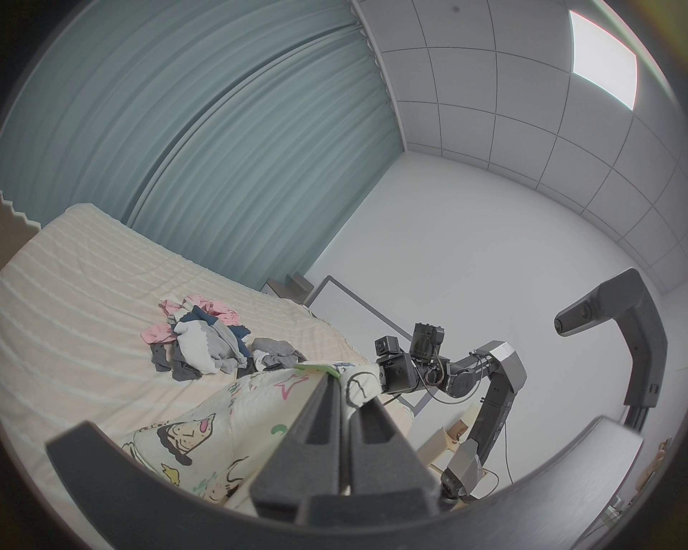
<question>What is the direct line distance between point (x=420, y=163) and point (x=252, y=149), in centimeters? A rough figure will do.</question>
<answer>Approximately 203 cm.</answer>
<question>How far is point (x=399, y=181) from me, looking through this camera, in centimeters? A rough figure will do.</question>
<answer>It's 213 cm away.</answer>
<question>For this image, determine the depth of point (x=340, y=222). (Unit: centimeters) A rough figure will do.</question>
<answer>I'd say 218 cm.</answer>
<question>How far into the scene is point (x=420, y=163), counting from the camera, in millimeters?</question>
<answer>Close to 2100 mm.</answer>
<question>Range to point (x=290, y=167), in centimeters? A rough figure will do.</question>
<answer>Point (x=290, y=167) sits about 139 cm away.</answer>
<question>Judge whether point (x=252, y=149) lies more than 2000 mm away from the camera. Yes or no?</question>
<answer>No</answer>
